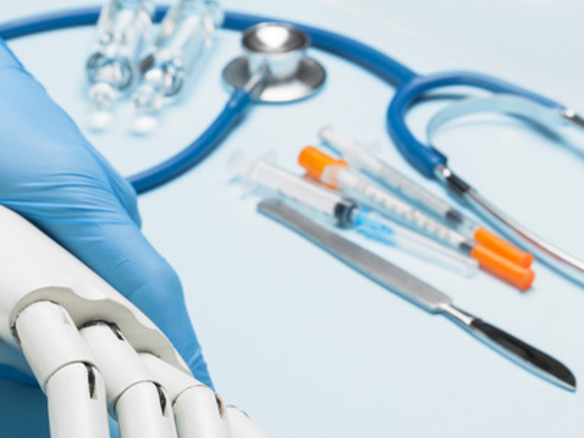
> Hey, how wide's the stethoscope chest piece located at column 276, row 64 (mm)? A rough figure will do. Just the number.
45
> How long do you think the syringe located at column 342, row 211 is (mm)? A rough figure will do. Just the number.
124
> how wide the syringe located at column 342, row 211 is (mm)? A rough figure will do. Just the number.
13
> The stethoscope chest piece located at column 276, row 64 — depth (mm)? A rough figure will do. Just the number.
784
